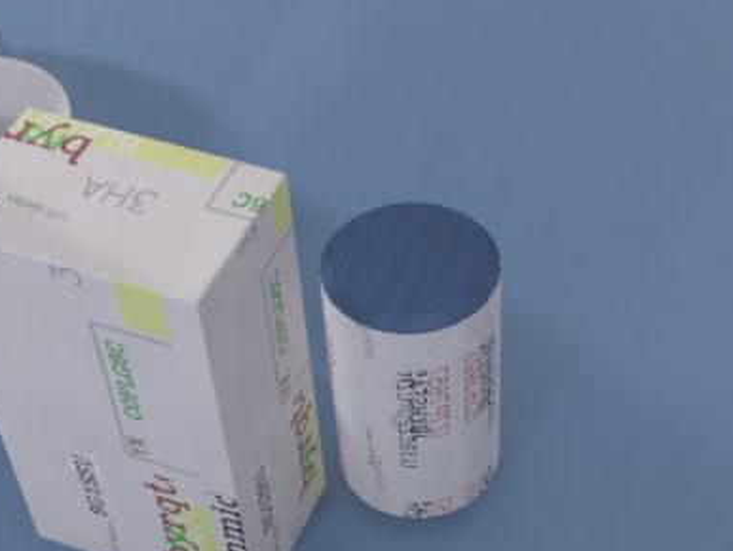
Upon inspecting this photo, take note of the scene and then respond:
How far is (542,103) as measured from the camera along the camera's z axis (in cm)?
78.0

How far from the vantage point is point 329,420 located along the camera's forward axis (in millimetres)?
640

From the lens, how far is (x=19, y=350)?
0.512m

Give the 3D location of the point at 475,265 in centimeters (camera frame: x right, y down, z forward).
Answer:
(3.9, -0.4, 53.0)

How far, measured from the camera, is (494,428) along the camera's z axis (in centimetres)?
58.8

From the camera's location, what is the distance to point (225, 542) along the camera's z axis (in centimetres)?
55.0

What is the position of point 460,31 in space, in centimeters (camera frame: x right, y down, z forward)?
(5.3, -13.7, 82.7)

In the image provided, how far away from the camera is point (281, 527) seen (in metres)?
0.578

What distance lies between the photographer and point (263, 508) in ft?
1.811

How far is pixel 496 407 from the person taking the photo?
58.1 cm

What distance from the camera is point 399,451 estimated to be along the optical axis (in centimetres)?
56.5
